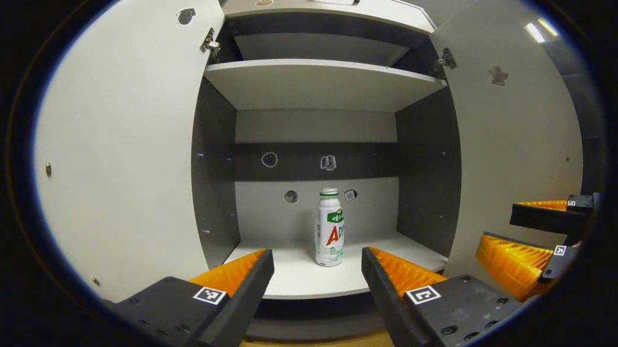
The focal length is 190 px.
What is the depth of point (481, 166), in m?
0.240
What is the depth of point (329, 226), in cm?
37.7
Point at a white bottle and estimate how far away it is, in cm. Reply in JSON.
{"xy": [330, 230], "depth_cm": 37.7}
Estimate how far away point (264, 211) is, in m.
0.527
